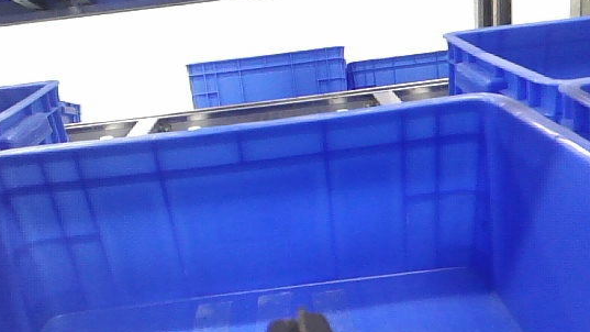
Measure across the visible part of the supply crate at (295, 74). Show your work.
Actual size: about 39.3 cm
Opposite edges: (191, 86), (345, 68)
Size in pixels = sqrt((345 - 191)^2 + (86 - 68)^2) = 155 px
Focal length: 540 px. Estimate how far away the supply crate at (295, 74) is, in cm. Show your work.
Depth = focal length * actual size / size in pixels = 540 * 39.3 / 155 = 136.9 cm
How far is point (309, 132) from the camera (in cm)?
43.2
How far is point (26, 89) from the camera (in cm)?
72.0
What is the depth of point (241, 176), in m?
0.445
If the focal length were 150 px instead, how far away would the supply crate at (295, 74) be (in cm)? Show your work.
Depth = focal length * actual size / size in pixels = 150 * 39.3 / 155 = 38.0 cm
